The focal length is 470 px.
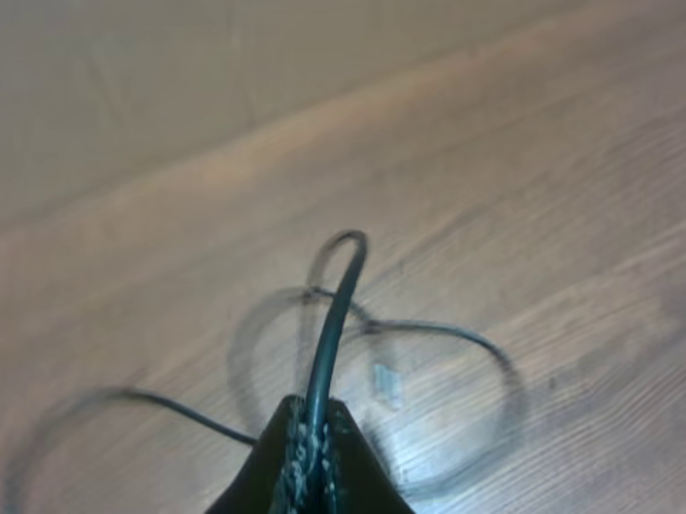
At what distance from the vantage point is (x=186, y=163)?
0.552 meters

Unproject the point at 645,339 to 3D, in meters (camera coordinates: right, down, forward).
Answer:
(0.246, 0.067, 0.389)

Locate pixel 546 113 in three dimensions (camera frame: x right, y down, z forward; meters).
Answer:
(0.244, -0.173, 0.569)

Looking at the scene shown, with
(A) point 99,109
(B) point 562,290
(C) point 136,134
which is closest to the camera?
(B) point 562,290

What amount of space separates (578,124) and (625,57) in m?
0.169

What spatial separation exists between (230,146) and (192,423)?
0.338 m

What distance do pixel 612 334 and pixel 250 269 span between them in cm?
32.3

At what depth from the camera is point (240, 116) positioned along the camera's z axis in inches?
22.36

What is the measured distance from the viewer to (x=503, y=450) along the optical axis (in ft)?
1.119

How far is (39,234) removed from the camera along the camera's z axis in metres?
0.493

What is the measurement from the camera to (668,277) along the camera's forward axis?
422 millimetres

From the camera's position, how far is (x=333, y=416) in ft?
0.269

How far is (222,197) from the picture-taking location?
51.3 centimetres

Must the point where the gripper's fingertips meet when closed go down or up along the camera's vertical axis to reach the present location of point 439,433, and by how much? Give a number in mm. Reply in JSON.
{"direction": "down", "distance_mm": 98}

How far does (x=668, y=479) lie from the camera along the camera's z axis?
326mm

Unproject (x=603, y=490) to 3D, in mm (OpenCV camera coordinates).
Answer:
(178, 160, 323)

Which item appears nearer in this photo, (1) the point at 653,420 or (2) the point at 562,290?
(1) the point at 653,420

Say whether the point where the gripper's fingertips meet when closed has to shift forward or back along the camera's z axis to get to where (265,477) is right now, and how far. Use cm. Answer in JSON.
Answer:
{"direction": "back", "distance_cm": 3.4}

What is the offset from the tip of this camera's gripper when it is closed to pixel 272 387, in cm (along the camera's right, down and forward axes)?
(-5.3, 7.3, 28.2)

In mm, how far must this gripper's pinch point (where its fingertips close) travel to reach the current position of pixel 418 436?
280

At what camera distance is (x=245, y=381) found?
0.382m

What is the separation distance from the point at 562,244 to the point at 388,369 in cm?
21.1

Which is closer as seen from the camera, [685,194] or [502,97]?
[685,194]

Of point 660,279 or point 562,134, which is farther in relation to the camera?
point 562,134

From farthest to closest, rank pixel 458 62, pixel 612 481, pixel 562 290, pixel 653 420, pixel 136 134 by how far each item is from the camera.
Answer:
pixel 458 62 > pixel 136 134 > pixel 562 290 > pixel 653 420 > pixel 612 481

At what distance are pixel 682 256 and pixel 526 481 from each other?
26.3 centimetres

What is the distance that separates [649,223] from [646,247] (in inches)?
1.24
